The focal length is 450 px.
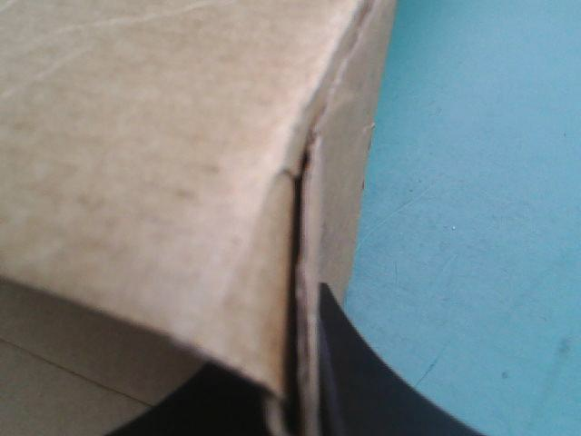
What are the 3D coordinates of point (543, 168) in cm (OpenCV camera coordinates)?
(16.9, -1.9, 30.1)

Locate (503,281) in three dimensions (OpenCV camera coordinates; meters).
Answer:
(0.125, 0.049, 0.265)

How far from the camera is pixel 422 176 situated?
0.976 ft

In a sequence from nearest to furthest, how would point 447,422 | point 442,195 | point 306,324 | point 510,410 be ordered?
point 447,422, point 306,324, point 510,410, point 442,195

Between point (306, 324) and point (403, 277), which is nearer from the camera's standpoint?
point (306, 324)

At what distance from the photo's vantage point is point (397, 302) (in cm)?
25.9

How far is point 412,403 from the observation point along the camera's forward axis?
68 millimetres

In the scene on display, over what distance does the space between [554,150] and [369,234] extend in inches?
5.68

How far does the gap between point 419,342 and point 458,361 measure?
2.2cm

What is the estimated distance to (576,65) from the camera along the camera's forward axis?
343 millimetres

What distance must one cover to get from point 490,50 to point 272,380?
13.70 inches

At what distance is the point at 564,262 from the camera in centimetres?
27.1

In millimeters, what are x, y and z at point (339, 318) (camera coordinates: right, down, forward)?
(11, 27, 99)

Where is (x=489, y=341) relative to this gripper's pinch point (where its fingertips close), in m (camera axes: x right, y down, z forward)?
(0.109, 0.048, 0.127)

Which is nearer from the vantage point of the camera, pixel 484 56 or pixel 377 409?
pixel 377 409

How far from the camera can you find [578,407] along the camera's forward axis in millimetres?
233

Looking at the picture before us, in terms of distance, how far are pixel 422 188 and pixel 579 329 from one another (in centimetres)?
11.7

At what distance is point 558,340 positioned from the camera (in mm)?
249

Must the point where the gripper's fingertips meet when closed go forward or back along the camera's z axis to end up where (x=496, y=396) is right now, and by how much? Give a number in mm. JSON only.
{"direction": "forward", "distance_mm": 114}

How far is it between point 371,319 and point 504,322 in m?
0.074

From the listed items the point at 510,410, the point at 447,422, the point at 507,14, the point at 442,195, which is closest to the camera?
the point at 447,422

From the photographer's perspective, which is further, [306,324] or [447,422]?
[306,324]

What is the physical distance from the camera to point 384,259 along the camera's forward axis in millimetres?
271

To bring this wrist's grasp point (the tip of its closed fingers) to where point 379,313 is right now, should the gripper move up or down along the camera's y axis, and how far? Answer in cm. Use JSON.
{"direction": "down", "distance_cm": 3.4}

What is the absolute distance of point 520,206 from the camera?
0.945ft

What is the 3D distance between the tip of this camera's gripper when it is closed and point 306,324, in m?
0.026

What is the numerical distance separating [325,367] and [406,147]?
0.815 ft
